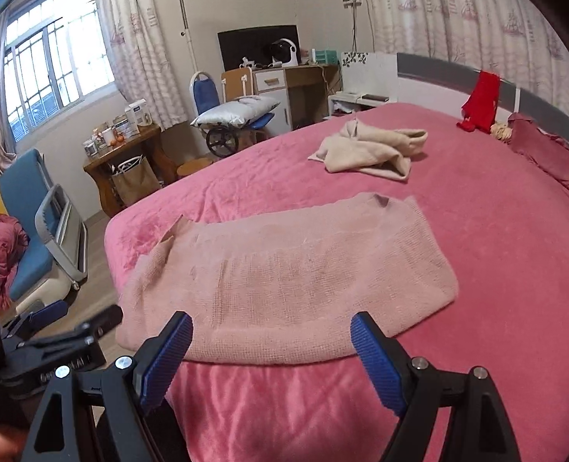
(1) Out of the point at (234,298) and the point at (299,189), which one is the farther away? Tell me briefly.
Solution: It would be the point at (299,189).
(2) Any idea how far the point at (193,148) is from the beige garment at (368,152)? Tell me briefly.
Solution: approx 173.6 cm
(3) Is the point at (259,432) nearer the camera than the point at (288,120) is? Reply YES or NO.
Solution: YES
